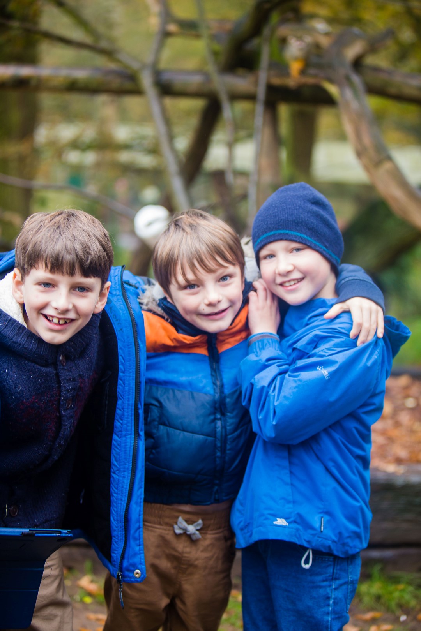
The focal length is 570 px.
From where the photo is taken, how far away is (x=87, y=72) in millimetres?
4895

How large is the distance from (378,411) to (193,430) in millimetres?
670

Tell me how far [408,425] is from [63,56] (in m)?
10.0

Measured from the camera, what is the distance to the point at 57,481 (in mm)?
1938

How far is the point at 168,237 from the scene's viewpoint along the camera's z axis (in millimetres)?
2094

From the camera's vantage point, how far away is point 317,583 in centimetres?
194

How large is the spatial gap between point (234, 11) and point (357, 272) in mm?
6985

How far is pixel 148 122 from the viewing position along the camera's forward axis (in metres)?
12.3

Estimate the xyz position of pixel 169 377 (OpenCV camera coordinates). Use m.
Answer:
(-0.15, 0.23, 2.10)

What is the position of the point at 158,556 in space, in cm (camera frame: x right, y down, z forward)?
(-19, 90, 213)

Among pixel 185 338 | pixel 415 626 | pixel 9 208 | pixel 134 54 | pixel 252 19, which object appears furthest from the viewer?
pixel 134 54

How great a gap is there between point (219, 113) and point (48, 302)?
14.2 feet

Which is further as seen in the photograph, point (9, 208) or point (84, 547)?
point (9, 208)

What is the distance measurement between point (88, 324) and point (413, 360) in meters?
6.94

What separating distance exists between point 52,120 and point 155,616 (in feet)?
24.8

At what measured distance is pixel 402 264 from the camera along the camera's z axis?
8664mm

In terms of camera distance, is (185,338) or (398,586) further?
(398,586)

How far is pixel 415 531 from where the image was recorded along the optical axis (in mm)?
3396

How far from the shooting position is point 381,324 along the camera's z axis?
1.97 meters

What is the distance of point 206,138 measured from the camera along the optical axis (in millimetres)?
5520

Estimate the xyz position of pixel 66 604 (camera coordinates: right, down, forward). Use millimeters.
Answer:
(-521, 1044, 2059)

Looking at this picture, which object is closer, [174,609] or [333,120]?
[174,609]

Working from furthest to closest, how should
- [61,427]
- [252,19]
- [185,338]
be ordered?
[252,19], [185,338], [61,427]
